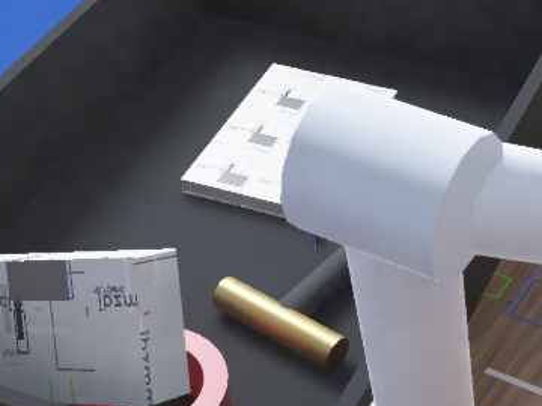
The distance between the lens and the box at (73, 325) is 0.886 meters.
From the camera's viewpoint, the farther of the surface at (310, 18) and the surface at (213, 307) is the surface at (310, 18).
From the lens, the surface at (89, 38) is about 1.197 meters away.
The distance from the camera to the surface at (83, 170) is 1.204 meters.
